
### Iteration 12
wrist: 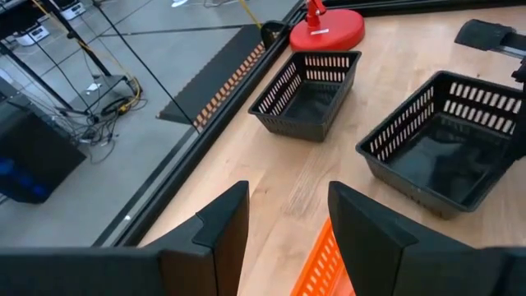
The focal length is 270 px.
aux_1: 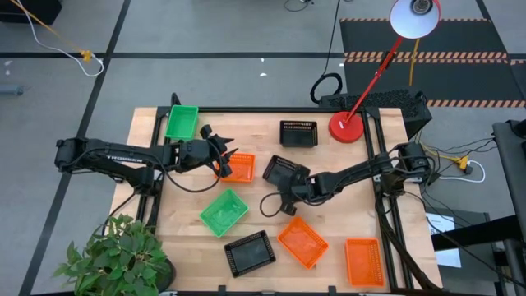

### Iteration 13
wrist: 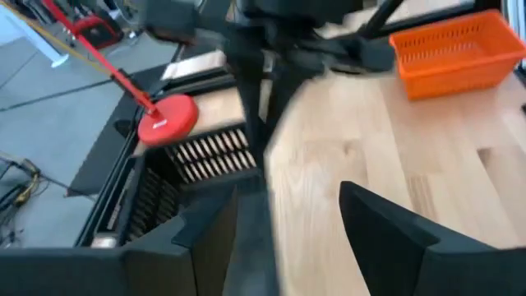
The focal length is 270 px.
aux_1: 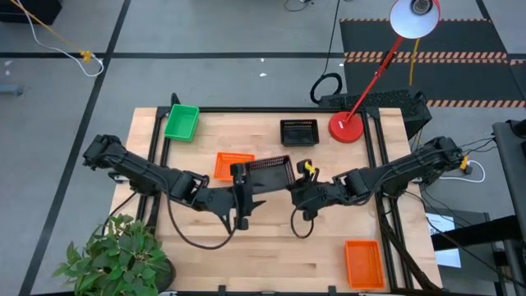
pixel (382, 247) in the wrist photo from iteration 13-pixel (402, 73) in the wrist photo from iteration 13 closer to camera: Pixel (382, 247) in the wrist photo from iteration 13
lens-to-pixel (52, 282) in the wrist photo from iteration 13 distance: 36 millimetres
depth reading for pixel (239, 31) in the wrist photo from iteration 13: 178 millimetres
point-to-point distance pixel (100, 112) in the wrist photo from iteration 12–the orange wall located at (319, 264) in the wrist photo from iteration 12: 2647 millimetres
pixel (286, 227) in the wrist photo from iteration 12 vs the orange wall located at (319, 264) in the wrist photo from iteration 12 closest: The orange wall located at (319, 264) in the wrist photo from iteration 12
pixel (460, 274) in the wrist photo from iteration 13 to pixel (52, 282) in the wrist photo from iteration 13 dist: 66 millimetres
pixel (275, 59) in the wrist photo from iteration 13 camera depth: 191 millimetres
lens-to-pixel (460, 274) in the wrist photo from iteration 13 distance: 48 millimetres
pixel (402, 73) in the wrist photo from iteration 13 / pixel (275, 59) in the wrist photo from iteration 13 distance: 284 millimetres
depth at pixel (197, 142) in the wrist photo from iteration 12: 423 millimetres
